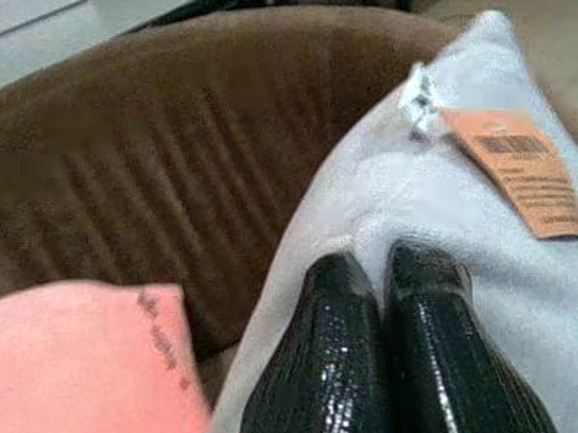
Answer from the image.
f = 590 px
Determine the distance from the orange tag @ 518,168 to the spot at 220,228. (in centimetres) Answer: 57.2 centimetres
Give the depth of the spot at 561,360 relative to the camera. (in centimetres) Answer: 11.2 centimetres
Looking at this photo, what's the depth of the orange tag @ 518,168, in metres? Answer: 0.158 metres
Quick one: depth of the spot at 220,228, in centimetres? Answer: 71.1 centimetres
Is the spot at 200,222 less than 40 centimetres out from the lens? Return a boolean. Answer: false
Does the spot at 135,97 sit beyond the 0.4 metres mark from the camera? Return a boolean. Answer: true
